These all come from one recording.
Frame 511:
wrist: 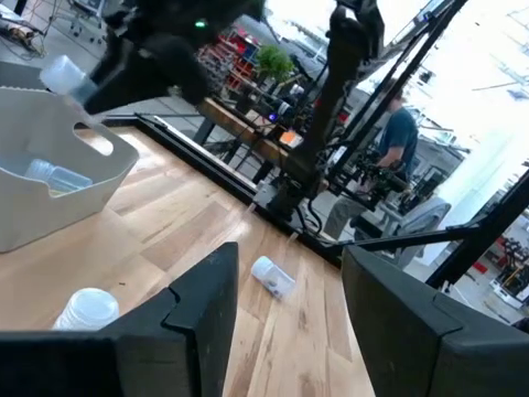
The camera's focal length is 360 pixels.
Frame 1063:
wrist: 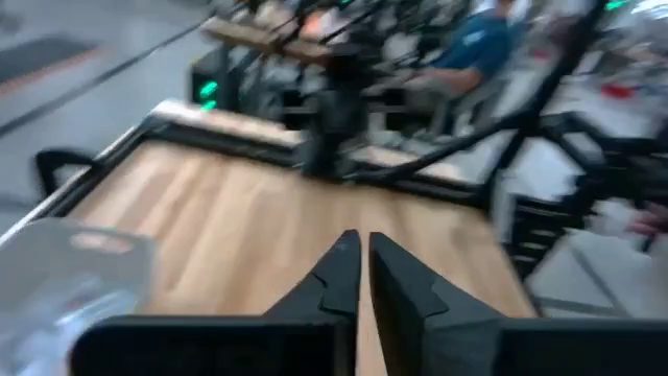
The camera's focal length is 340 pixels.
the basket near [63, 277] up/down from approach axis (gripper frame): 0.17m down
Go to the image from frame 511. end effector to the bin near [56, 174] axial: 0.29m
